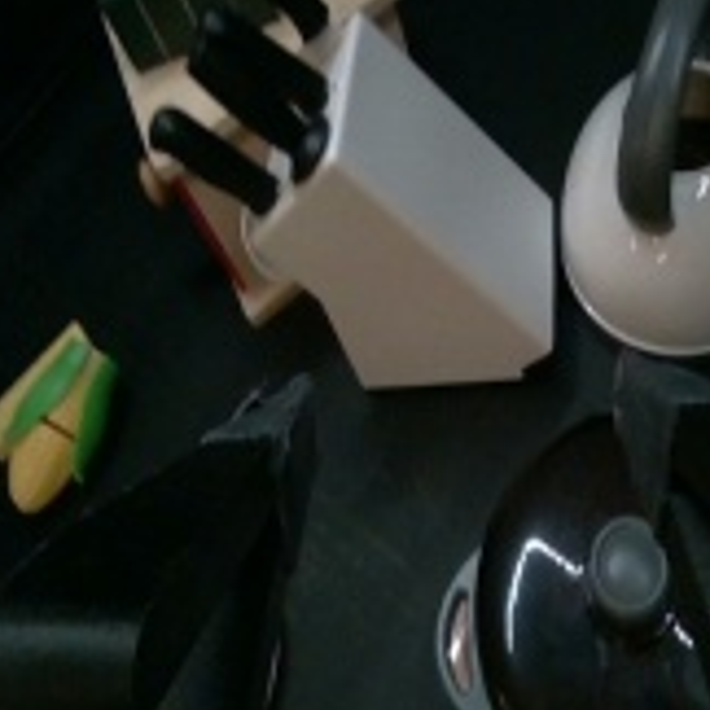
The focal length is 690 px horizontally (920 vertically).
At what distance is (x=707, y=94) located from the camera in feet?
1.002

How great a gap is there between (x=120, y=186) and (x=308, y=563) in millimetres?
300

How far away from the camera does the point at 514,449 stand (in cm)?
33.0

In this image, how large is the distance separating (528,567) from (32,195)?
0.488 m

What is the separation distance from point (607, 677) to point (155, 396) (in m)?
0.301

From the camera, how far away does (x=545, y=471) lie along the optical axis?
0.251 metres

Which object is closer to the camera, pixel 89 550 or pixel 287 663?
pixel 89 550

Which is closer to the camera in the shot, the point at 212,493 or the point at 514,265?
the point at 212,493

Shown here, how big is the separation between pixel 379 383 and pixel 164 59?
0.577ft

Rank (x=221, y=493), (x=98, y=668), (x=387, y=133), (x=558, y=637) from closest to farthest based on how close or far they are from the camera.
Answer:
(x=98, y=668) → (x=221, y=493) → (x=558, y=637) → (x=387, y=133)

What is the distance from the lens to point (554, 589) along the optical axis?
230 mm

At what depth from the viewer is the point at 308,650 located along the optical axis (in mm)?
329

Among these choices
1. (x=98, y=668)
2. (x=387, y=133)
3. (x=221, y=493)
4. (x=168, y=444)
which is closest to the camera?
(x=98, y=668)

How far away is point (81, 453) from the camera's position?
16.16 inches

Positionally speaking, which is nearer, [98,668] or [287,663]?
[98,668]

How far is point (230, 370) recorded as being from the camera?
0.420 meters

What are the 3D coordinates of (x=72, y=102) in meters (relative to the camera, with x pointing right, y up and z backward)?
(-0.244, 0.165, -0.621)

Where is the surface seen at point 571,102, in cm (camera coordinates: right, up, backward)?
(13.1, 11.5, -40.0)

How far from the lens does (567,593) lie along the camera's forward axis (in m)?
0.227

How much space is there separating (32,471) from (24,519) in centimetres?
3.4

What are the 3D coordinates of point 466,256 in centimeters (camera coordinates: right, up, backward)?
(5.1, 3.4, -30.8)

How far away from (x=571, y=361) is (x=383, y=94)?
0.135m

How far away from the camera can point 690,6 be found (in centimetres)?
24.5
